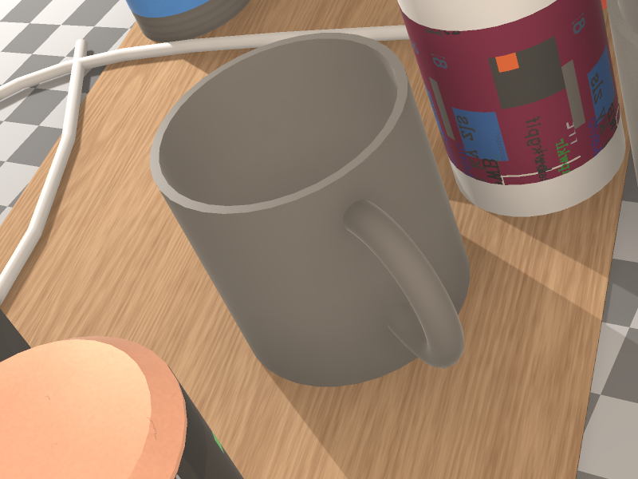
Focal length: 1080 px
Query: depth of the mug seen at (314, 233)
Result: Approx. 11.6in
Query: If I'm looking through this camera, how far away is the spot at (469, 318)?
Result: Approx. 13.4in
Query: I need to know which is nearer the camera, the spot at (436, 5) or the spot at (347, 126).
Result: The spot at (436, 5)
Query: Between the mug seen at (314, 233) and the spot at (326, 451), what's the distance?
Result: Approx. 2.8in
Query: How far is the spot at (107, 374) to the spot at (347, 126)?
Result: Approx. 7.8in
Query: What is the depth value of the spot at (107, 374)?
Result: Approx. 7.1in
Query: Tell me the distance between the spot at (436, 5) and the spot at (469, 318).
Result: Approx. 3.9in
